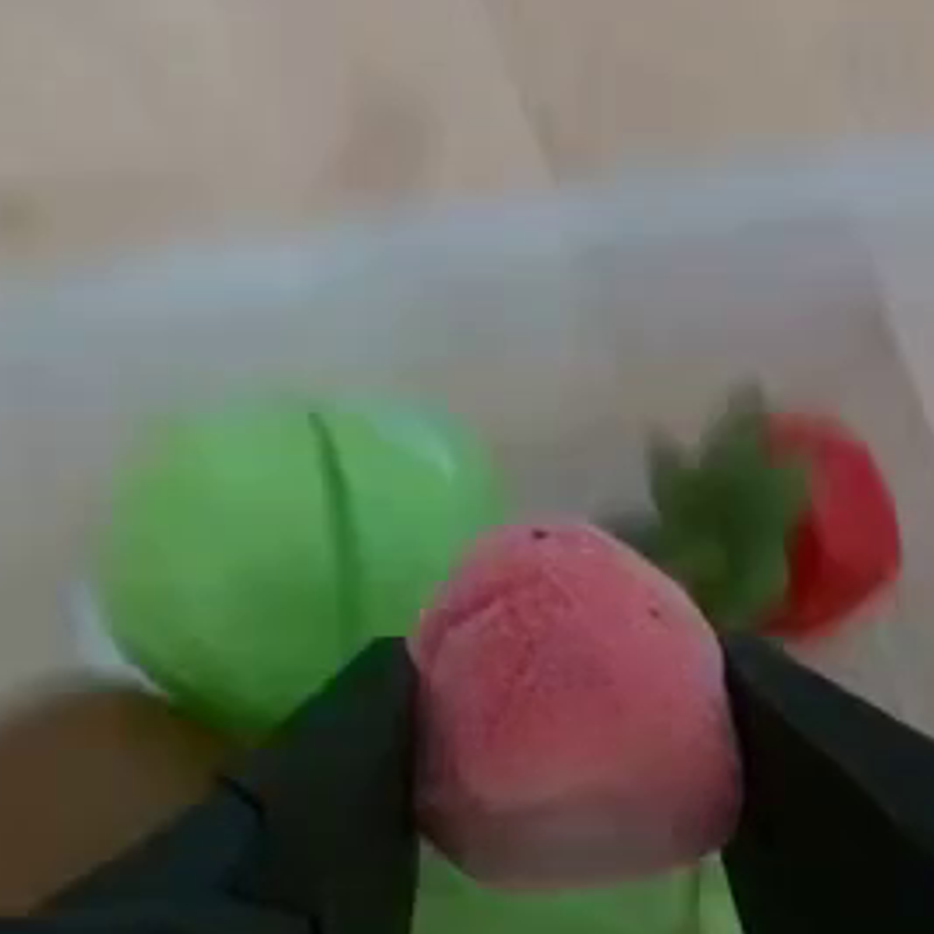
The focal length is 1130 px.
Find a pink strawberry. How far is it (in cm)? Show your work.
Location: (571, 704)
Opposite edges: (560, 526), (584, 882)
Size in pixels = sqrt((584 - 560)^2 + (882 - 526)^2) = 357 px
Actual size ≈ 3.0 cm
Distance = focal length * actual size / size in pixels = 1130 * 3.0 / 357 = 9.5 cm
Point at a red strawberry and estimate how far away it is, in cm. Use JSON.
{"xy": [830, 519], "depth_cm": 15.3}
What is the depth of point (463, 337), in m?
0.19
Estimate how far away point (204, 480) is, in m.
0.13
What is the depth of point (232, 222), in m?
0.19
